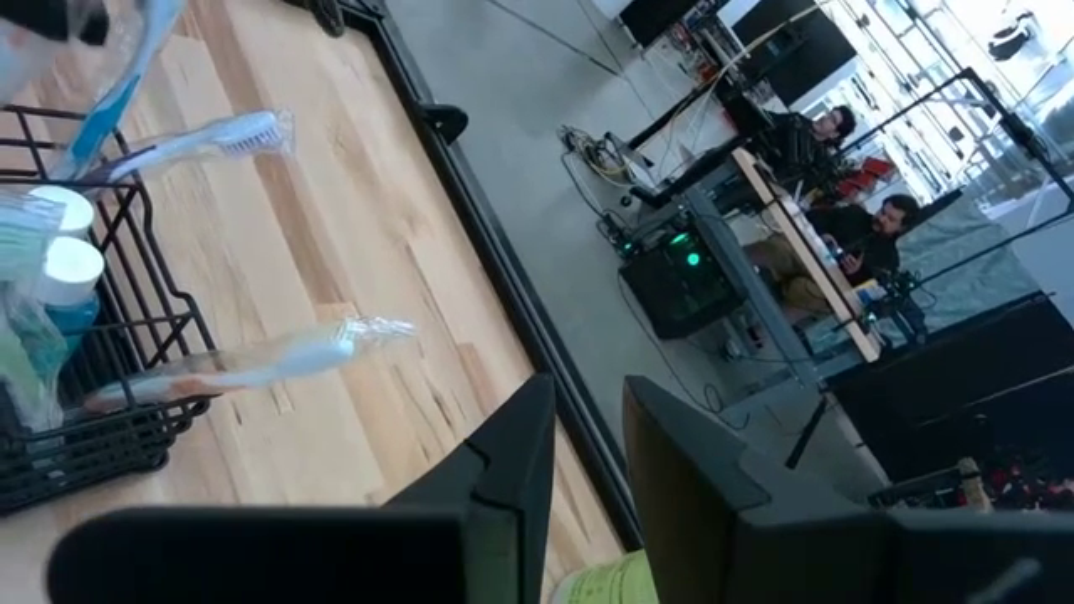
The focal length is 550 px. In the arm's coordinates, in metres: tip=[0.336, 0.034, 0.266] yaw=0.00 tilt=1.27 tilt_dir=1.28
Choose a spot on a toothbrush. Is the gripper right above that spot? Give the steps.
Toothbrush: pixel (252, 133)
Going straight down, the gripper lands: below the image
Gap right in the image ≈ -0.085 m
Gap up in the image ≈ 0.178 m
Image right, in the arm's axes = (cos(yaw), sin(yaw)) = (cos(0.00), sin(0.00)) = (1.000, 0.000)
Image up, in the arm's axes = (-sin(yaw), cos(yaw)) = (0.000, 1.000)
Move = gap right * image right + gap up * image up = -0.085 * (1.000, 0.000) + 0.178 * (0.000, 1.000) = (-0.085, 0.178) m
Goal = tip + move = (0.336, 0.034) + (-0.085, 0.178) = (0.251, 0.212) m
Distance to move = sqrt((-0.085)^2 + 0.178^2) = 0.197 m
Lined up (within 0.02 m)? 0.197 >= 0.02, so no
